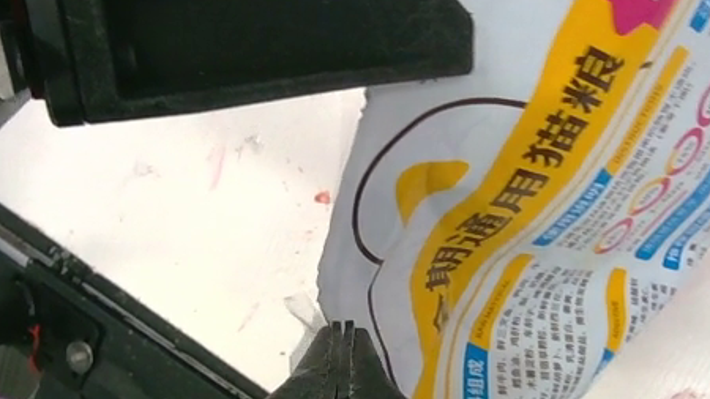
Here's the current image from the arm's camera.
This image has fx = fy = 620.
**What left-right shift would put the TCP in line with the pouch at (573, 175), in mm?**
About 66 mm to the right, I think.

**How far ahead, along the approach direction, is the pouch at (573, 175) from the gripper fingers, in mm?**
55 mm forward.

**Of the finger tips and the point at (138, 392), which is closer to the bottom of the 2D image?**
The point at (138, 392) is closer to the bottom edge than the finger tips.

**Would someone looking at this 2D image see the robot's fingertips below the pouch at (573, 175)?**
Yes.

